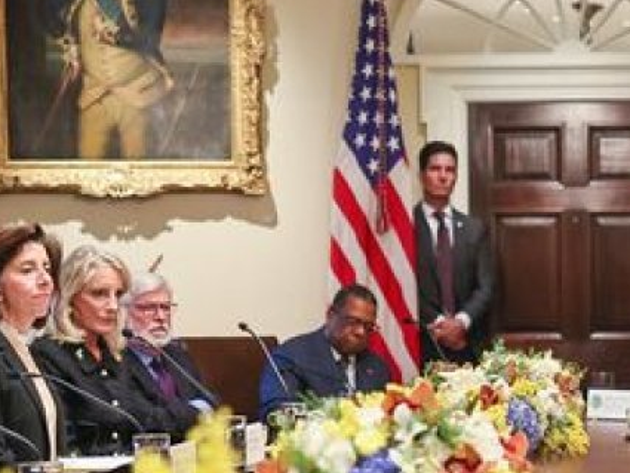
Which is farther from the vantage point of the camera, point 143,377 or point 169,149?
point 169,149

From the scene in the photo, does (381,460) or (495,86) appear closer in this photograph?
(381,460)

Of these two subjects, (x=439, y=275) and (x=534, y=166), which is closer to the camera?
(x=439, y=275)

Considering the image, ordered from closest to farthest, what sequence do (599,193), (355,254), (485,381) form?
(485,381)
(355,254)
(599,193)

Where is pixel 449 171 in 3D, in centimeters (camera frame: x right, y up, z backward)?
(57, 27, -821)

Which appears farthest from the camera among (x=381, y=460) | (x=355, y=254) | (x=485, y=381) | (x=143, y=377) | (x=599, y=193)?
(x=599, y=193)

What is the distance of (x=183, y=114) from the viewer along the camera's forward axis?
839cm

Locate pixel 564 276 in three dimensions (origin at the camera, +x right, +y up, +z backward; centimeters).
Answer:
(124, -20, -971)

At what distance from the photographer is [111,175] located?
8372mm

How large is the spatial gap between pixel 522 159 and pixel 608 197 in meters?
0.47

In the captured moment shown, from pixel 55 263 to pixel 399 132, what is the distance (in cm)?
308

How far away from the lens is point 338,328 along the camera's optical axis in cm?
715

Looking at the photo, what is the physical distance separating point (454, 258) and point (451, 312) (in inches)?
9.1

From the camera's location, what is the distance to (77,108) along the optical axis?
27.5ft

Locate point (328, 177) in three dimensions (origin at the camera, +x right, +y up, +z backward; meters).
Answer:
(0.06, 0.26, -8.45)

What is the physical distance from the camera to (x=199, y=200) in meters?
8.44

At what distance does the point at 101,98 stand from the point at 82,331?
8.63 feet

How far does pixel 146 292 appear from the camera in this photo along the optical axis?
6728mm

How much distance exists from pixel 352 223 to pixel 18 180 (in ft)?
4.70

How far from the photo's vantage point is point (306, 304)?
846cm

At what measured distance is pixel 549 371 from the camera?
514cm

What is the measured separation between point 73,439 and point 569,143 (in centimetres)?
454

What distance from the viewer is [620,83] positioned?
9425 mm
